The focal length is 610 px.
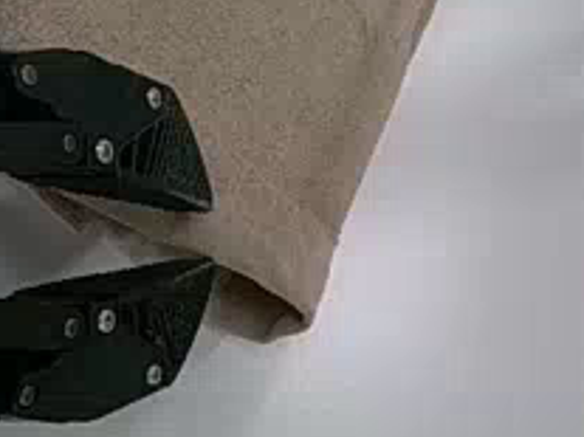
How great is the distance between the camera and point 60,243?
21.1cm

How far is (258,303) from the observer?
26.0 cm

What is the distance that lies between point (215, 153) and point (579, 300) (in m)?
0.395

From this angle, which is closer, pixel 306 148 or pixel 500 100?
pixel 306 148

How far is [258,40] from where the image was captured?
0.290 m

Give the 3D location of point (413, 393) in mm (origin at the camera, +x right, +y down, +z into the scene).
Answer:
(63, 91, 312)

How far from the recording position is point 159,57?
0.816 feet

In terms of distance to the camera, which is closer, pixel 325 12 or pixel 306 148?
pixel 306 148

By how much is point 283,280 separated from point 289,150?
0.064m

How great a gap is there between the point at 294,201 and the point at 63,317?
14.8 centimetres

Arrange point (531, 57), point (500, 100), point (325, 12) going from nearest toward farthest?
point (325, 12) < point (500, 100) < point (531, 57)

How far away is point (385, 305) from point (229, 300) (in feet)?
0.319

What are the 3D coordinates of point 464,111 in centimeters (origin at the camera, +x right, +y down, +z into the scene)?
(12.8, -8.0, 44.4)

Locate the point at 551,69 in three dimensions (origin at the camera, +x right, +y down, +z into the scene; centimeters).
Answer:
(27.9, -16.3, 62.6)

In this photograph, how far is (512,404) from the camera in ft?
1.241

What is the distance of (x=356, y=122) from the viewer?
328mm

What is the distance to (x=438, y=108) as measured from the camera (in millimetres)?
418

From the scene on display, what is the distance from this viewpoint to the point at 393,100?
0.365 m

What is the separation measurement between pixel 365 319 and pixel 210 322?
9.1cm

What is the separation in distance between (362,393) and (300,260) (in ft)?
0.236

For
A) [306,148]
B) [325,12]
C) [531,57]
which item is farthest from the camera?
[531,57]

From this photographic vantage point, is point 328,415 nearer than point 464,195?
Yes

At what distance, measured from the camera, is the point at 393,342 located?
1.025 ft
